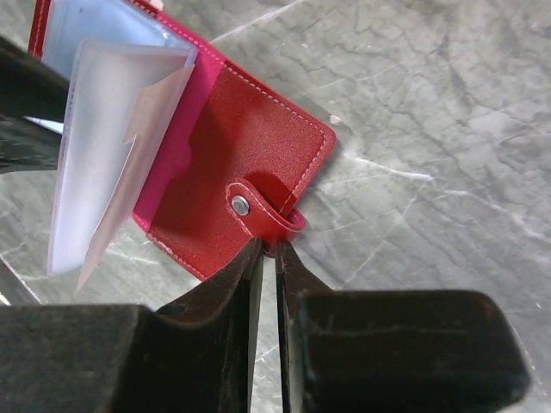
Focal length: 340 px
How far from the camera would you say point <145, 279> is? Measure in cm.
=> 20.9 centimetres
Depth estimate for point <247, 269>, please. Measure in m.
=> 0.105 metres
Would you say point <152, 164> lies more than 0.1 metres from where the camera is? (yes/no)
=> yes
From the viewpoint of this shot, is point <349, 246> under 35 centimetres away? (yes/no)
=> yes
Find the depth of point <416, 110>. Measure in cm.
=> 13.2 centimetres
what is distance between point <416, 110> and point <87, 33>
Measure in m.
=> 0.150 metres
